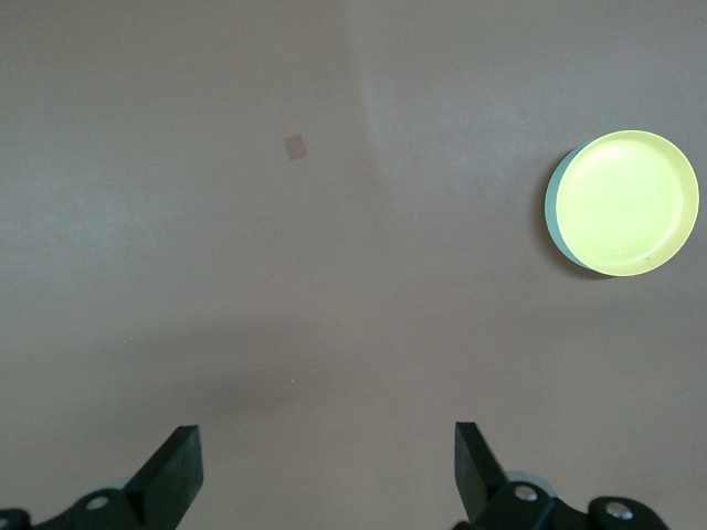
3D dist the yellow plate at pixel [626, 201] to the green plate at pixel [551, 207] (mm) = 106
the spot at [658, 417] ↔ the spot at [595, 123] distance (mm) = 426
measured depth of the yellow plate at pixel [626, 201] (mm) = 566
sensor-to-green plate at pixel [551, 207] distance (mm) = 557
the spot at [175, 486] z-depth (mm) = 129
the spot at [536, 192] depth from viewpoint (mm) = 573
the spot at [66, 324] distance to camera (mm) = 580
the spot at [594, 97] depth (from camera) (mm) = 561
